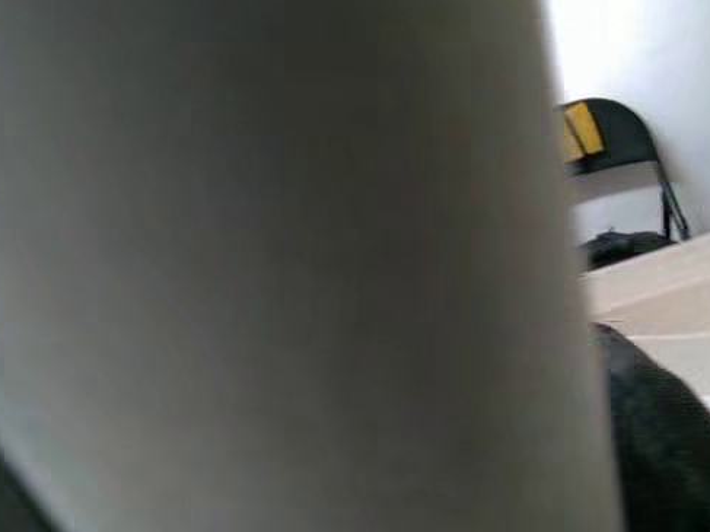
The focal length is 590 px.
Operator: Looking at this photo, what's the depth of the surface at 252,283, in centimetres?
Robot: 5.5 centimetres
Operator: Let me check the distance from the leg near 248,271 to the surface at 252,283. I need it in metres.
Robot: 0.001 metres
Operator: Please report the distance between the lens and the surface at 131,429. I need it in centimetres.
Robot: 5.7 centimetres
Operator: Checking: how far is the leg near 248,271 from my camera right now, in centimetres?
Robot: 5.5 centimetres
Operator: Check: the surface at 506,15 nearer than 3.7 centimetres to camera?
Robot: no
